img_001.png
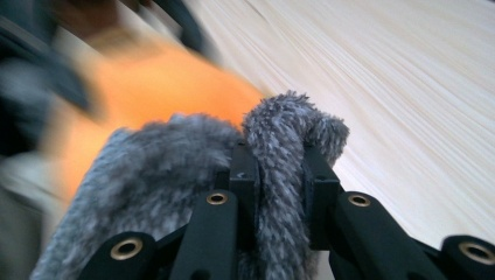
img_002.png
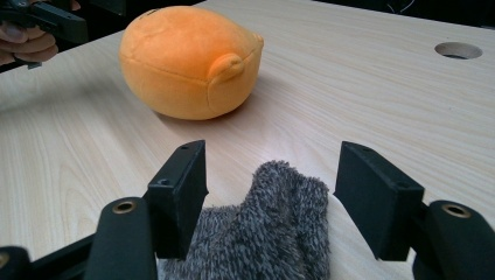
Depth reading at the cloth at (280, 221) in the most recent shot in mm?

127 millimeters

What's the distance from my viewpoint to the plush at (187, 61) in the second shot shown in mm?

215 millimeters

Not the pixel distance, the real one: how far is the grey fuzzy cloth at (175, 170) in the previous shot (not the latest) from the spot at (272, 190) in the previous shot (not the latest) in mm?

36 millimeters

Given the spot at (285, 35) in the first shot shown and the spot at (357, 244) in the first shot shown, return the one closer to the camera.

The spot at (357, 244) in the first shot shown

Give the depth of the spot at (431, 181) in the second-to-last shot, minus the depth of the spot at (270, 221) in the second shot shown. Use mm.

69 millimeters

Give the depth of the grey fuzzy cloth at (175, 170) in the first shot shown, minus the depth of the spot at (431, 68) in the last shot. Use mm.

-211 millimeters

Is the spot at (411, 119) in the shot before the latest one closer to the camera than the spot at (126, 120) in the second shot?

Yes

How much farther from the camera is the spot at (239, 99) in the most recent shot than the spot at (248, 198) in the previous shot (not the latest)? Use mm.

179 millimeters

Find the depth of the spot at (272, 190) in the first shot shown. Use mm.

78 millimeters

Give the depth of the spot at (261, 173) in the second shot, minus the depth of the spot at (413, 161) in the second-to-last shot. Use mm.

-43 millimeters

